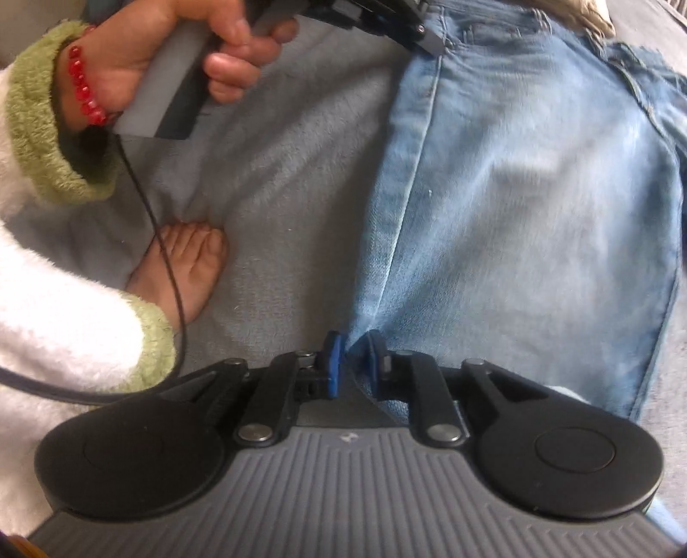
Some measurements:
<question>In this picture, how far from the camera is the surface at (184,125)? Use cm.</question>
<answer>About 15 centimetres.</answer>
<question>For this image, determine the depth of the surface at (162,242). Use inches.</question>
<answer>About 9 inches.</answer>
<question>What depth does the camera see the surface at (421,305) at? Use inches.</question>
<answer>About 7 inches.</answer>
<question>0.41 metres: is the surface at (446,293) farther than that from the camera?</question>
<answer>No.</answer>
